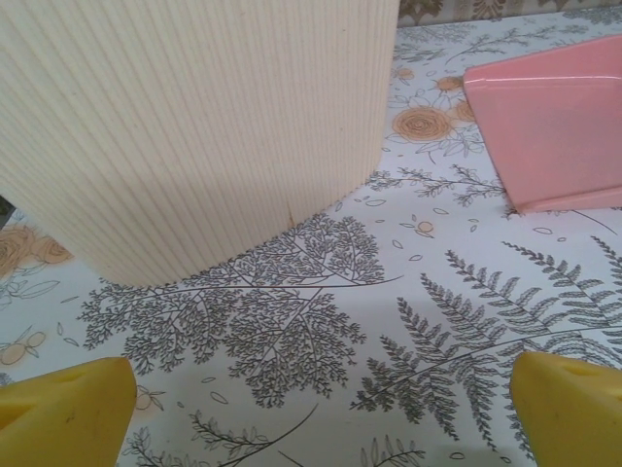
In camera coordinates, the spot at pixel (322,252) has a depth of 0.201 meters.
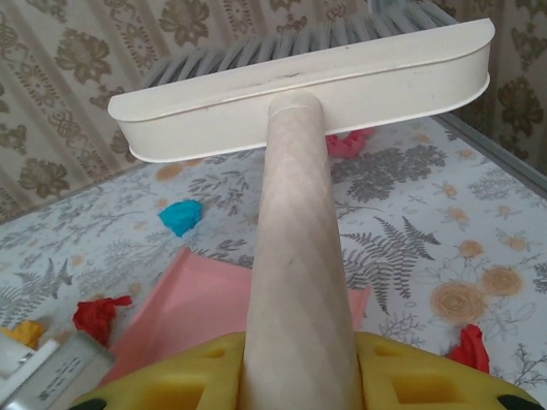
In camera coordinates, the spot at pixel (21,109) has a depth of 0.550 meters.
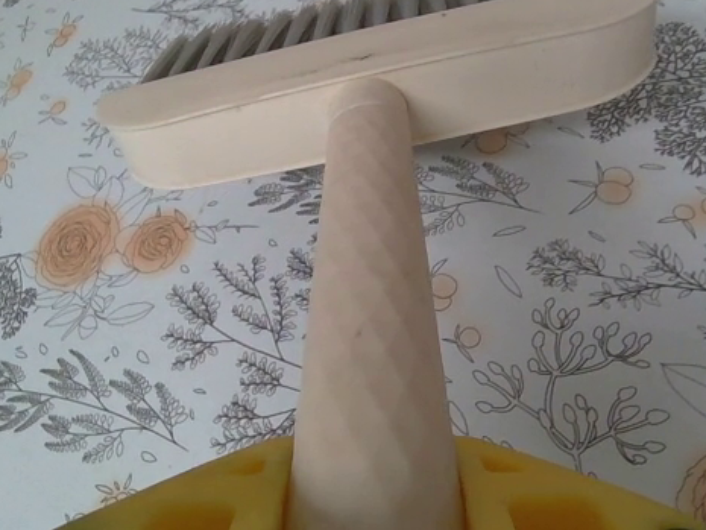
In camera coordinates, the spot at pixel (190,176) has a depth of 0.165 meters.
